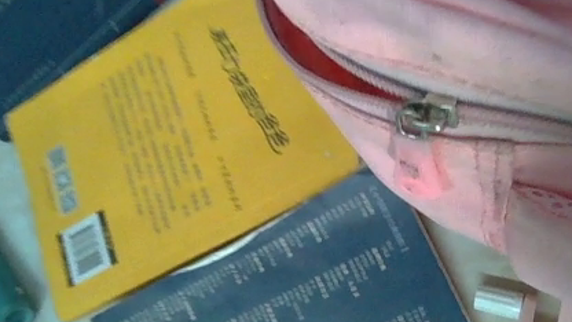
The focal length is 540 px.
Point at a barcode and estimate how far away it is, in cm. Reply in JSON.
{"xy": [85, 244], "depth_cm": 31.8}
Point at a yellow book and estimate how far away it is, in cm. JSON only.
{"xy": [183, 138], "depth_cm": 30.3}
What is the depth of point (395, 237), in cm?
25.2
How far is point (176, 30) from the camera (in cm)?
31.7
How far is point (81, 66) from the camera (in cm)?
34.0
